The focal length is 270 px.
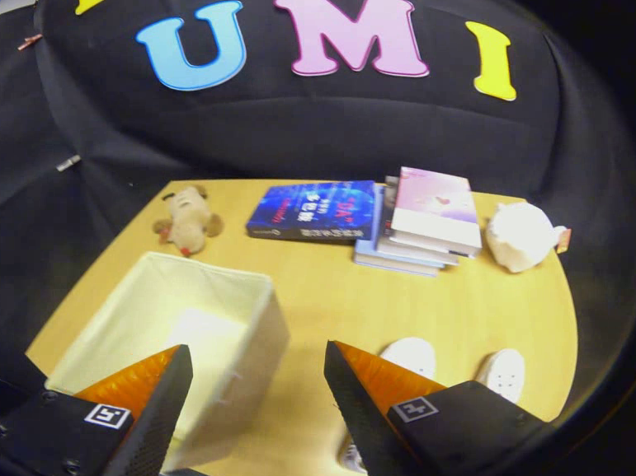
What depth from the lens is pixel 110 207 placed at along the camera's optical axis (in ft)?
2.79

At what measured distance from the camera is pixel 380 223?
490 millimetres

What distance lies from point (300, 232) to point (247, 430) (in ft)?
1.31

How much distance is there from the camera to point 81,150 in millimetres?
692

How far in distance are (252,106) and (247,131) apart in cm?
9.0

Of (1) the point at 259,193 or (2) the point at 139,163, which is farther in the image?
(2) the point at 139,163

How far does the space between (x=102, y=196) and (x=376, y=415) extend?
1172mm

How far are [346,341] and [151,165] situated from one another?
0.93 metres

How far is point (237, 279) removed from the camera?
27.2 centimetres

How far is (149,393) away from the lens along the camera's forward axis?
0.07m

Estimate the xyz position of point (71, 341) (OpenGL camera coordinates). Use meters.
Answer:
(-0.483, -0.251, -0.337)

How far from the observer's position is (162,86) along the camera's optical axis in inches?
22.94

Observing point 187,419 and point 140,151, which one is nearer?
point 187,419

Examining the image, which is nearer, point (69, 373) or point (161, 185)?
point (69, 373)

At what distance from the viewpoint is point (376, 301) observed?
0.43 metres

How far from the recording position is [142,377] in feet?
0.27

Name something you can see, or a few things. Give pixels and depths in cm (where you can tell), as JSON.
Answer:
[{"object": "small plush dog", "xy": [188, 219], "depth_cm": 55.6}, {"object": "white pouch", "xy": [520, 235]}, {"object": "wooden table", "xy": [449, 312], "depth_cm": 39.7}, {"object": "dark blue book", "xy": [313, 211], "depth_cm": 53.5}, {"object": "cream fabric storage box", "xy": [186, 329], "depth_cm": 37.7}]

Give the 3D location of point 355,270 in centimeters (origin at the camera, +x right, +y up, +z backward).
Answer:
(7.0, -6.6, -48.3)
